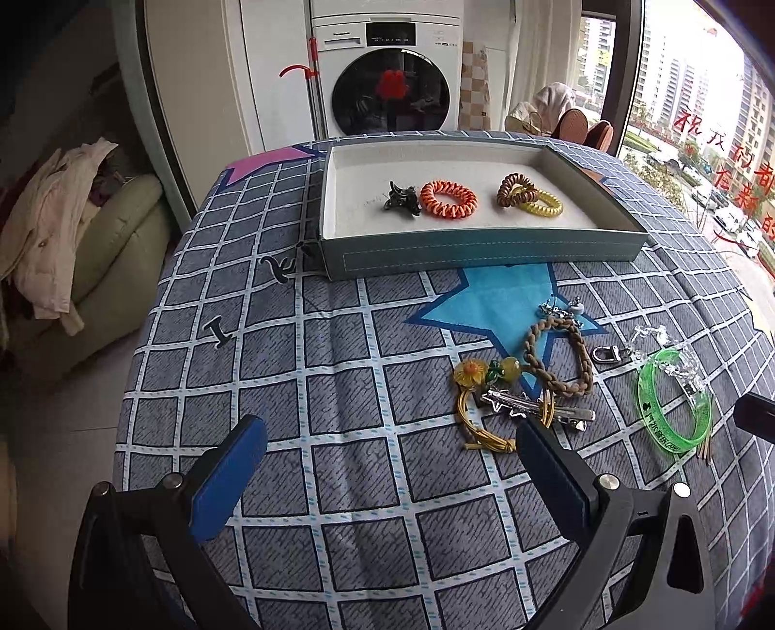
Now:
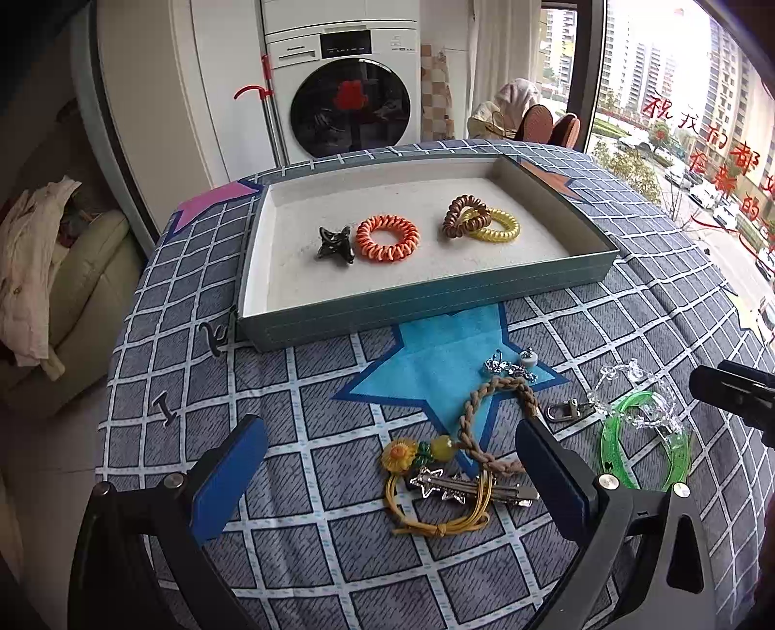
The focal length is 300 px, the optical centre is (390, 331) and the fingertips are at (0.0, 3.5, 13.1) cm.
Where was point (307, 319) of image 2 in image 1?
[385, 248]
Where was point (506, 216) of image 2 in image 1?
[551, 197]
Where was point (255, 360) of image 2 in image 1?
[324, 287]
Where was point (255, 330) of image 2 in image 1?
[333, 255]
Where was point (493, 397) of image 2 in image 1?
[548, 334]
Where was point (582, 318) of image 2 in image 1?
[617, 286]
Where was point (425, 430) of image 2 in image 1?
[491, 355]
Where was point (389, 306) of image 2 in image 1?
[457, 247]
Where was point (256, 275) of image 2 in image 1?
[331, 213]
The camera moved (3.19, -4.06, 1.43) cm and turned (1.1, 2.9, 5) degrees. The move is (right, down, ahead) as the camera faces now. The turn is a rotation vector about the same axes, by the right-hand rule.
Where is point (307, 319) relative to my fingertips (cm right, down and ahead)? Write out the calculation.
Match in image 1: (385, 248)
Lens distortion: small
With the camera's turn undone = (385, 248) rotated by (-1.1, -2.9, -5) degrees = (363, 255)
Shift in y = 255 - 319 = -64 px
Pixels from centre = 255 - 331 = -76 px
Depth = (focal length · move down - pixels from centre · move ahead) / shift = (300 · (-4.06) - (-76) · 1.43) / (-64) = (-1218 - (-108.68)) / (-64) = -1109.32 / (-64) = 17.3 cm
Right of the camera = (x - centre x) · depth / focal length = (307 - 390) · 17.3 / 300 = -4.8 cm
Down from the camera = (y - centre y) · depth / focal length = (319 - 331) · 17.3 / 300 = -0.7 cm
Offset = (right, down, depth) - fingertips = (-4.8, -0.7, 17.3) - (0.0, 3.5, 13.1) = (-4.8, -4.2, 4.2) cm
Would the fingertips close on that exact spot? no
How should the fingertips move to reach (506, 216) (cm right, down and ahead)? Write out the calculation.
Match in image 1: (551, 197)
Lens distortion: too large to triangulate
Estimated depth ≈ 25.9 cm
Right of the camera ≈ 11.2 cm
Down from the camera ≈ -11.1 cm
Offset = (right, down, depth) - fingertips = (11.2, -11.1, 25.9) - (0.0, 3.5, 13.1) = (11.2, -14.6, 12.8) cm
Would the fingertips close on that exact spot? no
